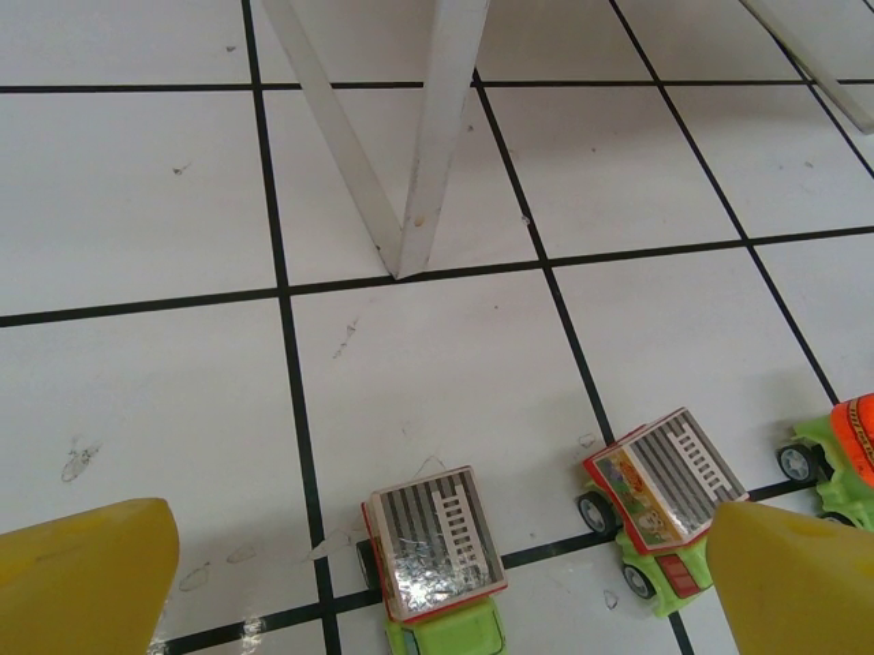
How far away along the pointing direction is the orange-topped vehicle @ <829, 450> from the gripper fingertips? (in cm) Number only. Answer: 7
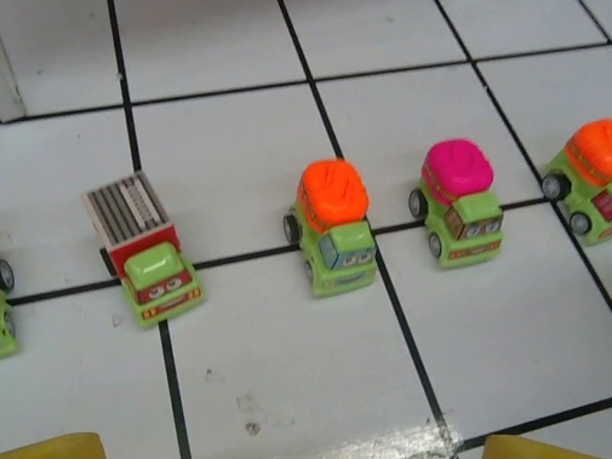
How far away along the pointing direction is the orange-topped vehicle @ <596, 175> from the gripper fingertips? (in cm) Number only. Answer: 15
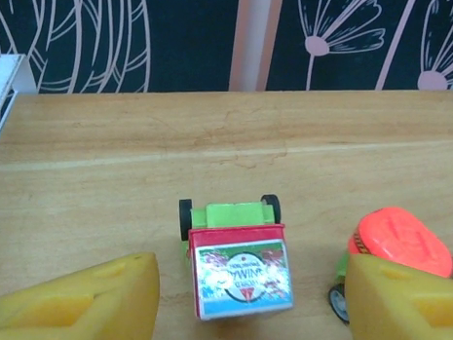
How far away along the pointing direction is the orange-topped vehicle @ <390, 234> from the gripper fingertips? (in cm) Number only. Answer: 3
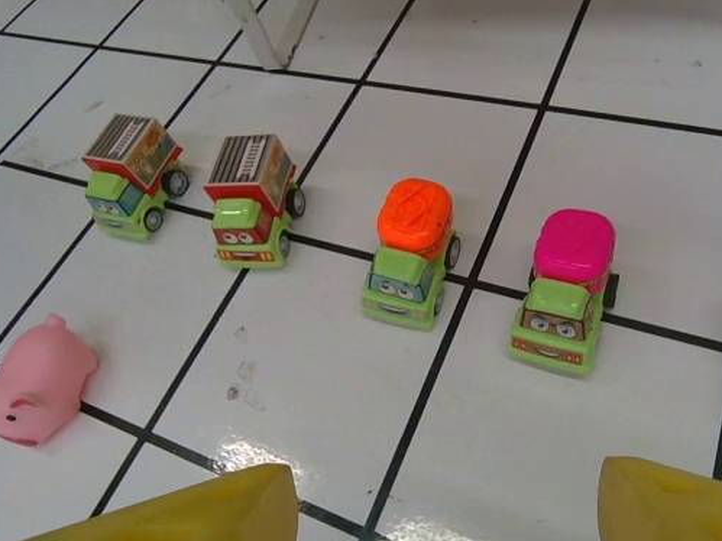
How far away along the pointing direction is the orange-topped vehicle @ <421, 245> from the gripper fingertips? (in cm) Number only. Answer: 12
